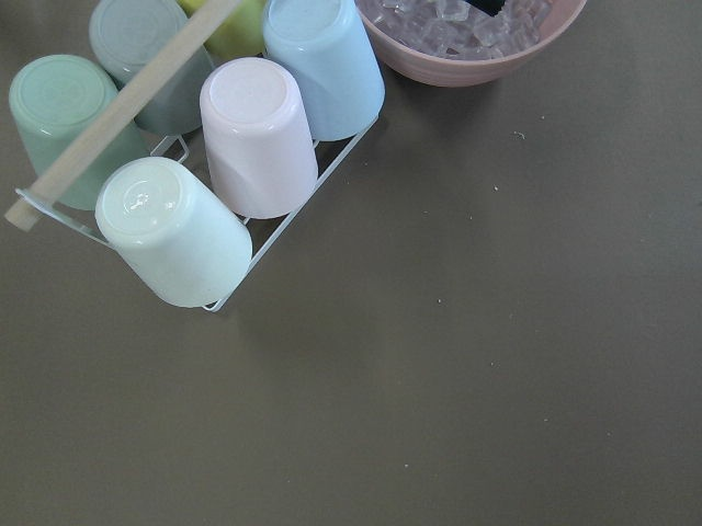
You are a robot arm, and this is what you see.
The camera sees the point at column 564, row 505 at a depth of 16 in.
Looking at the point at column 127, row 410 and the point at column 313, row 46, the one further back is the point at column 127, row 410.
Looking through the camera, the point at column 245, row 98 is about 11 in away.
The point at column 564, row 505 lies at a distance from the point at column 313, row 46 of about 15 in.
